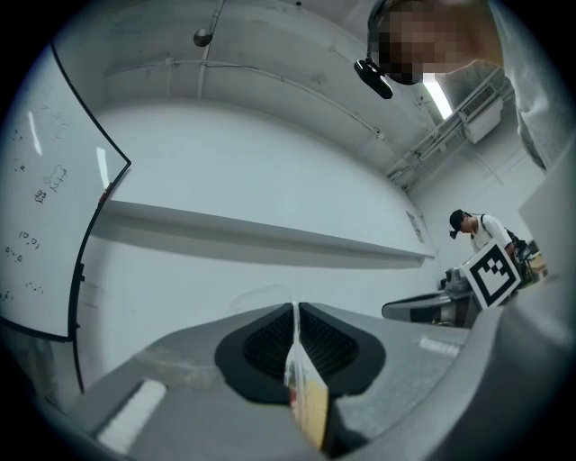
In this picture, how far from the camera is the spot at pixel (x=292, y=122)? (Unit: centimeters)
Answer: about 146.9 cm
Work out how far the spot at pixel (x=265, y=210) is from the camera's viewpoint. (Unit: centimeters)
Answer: about 68.2 cm
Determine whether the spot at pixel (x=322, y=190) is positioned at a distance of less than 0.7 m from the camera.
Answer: no
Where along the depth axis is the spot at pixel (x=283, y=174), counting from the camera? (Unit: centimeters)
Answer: about 87.7 cm
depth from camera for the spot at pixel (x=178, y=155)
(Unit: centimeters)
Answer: about 60.5 cm
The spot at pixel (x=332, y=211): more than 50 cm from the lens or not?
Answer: yes
